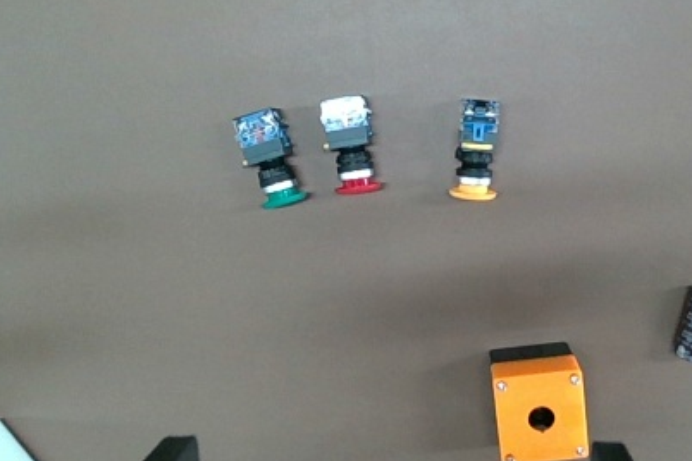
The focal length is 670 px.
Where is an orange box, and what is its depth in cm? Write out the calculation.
Location: (537, 384)
Opposite edges: (496, 408), (583, 399)
Apparent size = √((583 − 496)² + (408 − 399)²) = 87 px
True size ≈ 7.1 cm
Distance = focal length × true size / apparent size = 670 × 7.1 / 87 = 54.7 cm
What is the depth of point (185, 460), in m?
0.142
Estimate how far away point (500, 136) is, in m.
0.558
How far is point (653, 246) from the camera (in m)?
0.575
